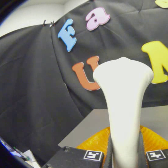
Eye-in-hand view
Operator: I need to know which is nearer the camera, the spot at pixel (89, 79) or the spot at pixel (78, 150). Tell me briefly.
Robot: the spot at pixel (78, 150)
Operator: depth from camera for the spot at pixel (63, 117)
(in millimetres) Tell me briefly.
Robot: Around 990 mm.
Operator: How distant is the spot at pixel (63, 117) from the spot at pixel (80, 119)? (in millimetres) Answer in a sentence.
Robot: It's about 230 mm.
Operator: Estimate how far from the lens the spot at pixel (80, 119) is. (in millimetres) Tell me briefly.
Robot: 1104 mm.
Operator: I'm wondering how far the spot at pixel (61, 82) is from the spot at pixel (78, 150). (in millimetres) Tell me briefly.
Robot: 1002 mm or so.
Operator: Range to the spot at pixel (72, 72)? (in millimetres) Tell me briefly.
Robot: Estimated at 967 mm.
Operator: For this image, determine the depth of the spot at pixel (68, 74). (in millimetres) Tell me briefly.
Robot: 979 mm or so.
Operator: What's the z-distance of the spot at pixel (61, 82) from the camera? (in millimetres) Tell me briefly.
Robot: Roughly 1042 mm.
